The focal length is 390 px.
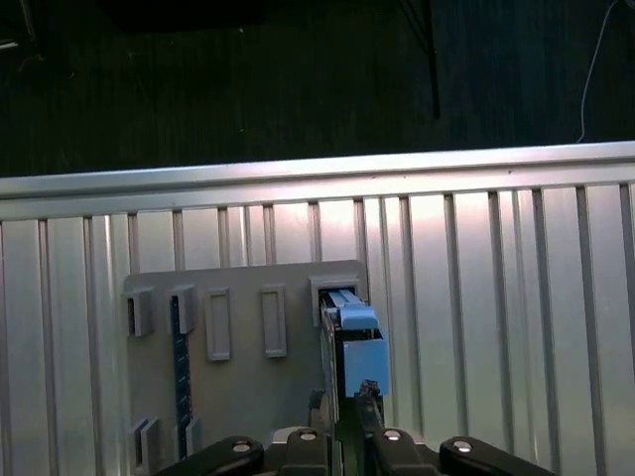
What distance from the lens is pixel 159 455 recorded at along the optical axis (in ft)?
1.063

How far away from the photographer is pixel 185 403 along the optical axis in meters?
0.316

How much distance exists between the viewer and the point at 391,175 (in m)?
0.345

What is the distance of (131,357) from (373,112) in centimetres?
100.8

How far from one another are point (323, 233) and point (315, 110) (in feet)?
2.935

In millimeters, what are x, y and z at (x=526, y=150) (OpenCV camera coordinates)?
(185, -82, 345)

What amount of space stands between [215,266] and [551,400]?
317 millimetres

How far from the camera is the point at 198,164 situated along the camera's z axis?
3.755ft

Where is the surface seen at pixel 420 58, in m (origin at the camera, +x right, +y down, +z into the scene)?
(0.306, -0.551, 1.165)

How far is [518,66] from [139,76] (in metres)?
1.138

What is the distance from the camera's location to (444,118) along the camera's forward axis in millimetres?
1163

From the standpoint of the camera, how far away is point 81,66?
1148 mm

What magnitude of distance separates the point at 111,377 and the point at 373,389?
10.22 inches

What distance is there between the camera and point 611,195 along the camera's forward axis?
34.6cm

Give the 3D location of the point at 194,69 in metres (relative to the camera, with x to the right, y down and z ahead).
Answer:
(-0.362, -0.509, 1.150)

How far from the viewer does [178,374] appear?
1.010 feet

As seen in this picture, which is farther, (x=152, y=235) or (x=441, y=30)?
(x=441, y=30)

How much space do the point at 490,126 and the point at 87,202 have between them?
3.740 ft

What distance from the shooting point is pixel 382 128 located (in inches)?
45.44

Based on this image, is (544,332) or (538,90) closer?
(544,332)

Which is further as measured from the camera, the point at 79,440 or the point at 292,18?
the point at 292,18
